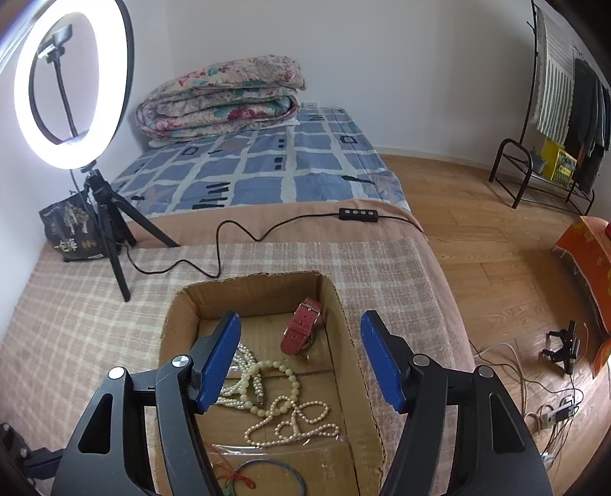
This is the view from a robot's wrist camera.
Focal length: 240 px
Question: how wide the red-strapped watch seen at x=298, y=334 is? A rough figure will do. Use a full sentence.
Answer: The physical width of the red-strapped watch seen at x=298, y=334 comes out to 2 cm.

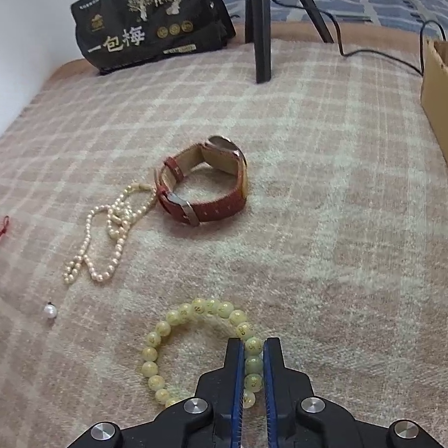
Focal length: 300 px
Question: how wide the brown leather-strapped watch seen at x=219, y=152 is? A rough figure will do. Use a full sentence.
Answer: The physical width of the brown leather-strapped watch seen at x=219, y=152 comes out to 5 cm.

